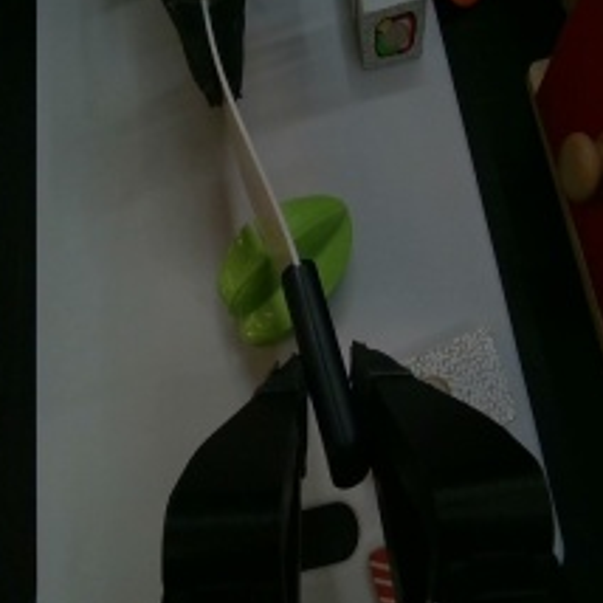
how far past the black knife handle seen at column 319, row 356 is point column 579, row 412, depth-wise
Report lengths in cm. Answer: 11.4
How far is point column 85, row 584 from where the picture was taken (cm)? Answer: 24.0
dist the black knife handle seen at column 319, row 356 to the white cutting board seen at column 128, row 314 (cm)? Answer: 19.1
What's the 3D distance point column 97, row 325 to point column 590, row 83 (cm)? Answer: 29.3
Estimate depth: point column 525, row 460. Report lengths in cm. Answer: 7.4
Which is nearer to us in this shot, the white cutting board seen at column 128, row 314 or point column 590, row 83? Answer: point column 590, row 83
